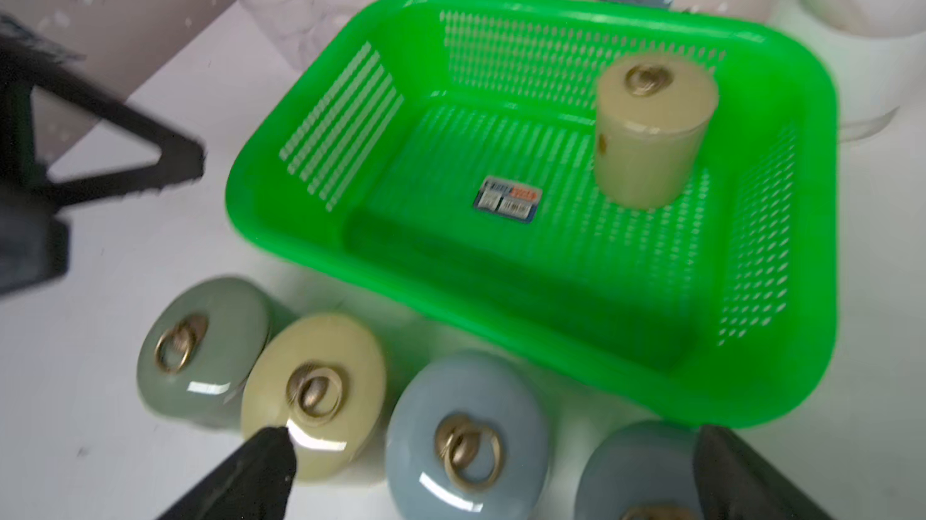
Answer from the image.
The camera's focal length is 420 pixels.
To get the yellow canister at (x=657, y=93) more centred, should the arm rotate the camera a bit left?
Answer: no
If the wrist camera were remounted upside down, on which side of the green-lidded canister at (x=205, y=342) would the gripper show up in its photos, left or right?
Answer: left
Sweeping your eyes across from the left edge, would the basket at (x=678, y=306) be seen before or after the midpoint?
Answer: after
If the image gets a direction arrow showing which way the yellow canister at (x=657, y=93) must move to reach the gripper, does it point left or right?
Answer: left
